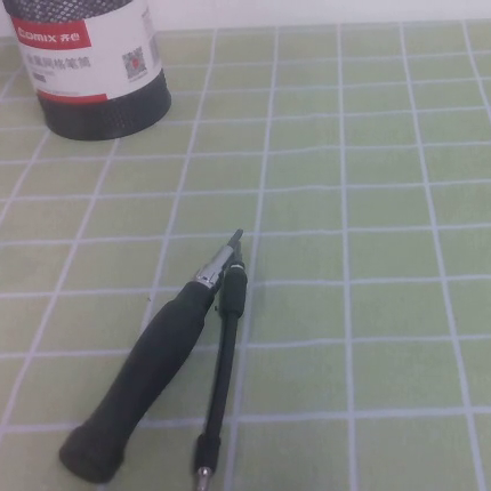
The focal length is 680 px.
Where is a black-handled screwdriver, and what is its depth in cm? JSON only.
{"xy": [91, 451], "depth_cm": 26.1}
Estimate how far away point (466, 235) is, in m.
0.37
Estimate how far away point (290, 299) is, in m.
0.34
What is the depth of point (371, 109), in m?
0.47
